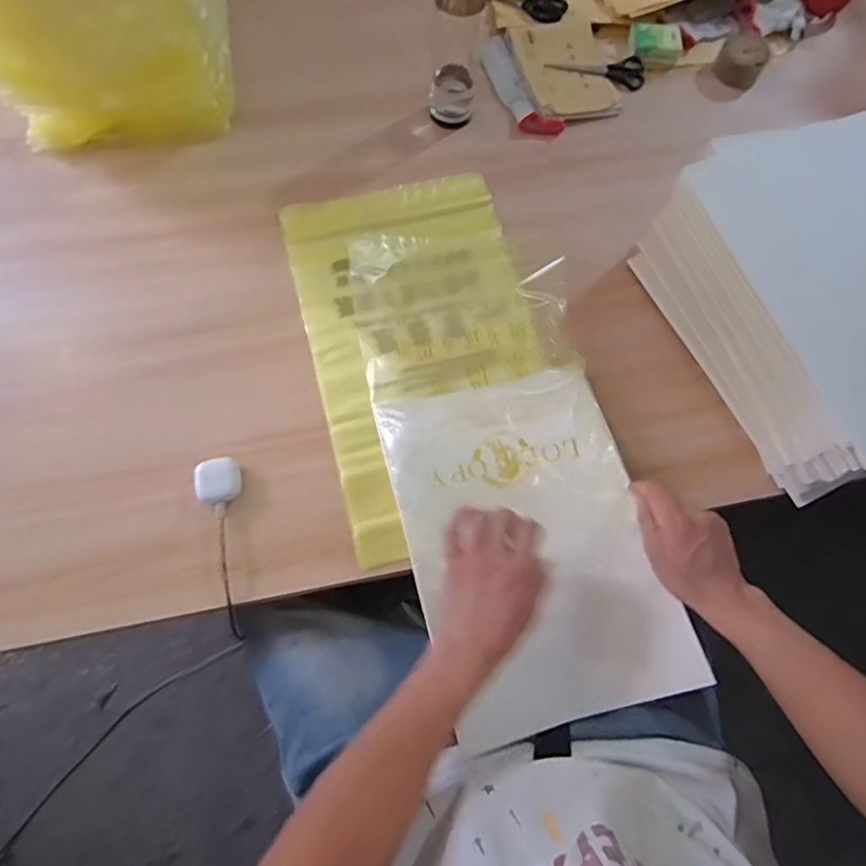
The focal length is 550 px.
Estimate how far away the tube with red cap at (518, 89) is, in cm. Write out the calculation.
Edge pixels: (486, 42), (554, 136)
Actual span across the line of sight ≈ 17.6 cm
Span in pixels = sqrt((554 - 486)^2 + (136 - 42)^2) = 116 px
Depth = focal length * actual span / span in pixels = 550 * 17.6 / 116 = 83.4 cm
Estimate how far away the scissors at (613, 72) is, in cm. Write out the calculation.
Edge pixels: (546, 67), (640, 58)
Actual span across the line of sight ≈ 14.7 cm
Span in pixels = sqrt((640 - 546)^2 + (67 - 58)^2) = 94 px
Depth = focal length * actual span / span in pixels = 550 * 14.7 / 94 = 86.0 cm
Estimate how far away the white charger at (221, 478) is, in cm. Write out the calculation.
Edge pixels: (217, 457), (217, 505)
Actual span across the line of sight ≈ 5.5 cm
Span in pixels = 505 - 457 = 48 px
Depth = focal length * actual span / span in pixels = 550 * 5.5 / 48 = 63.0 cm
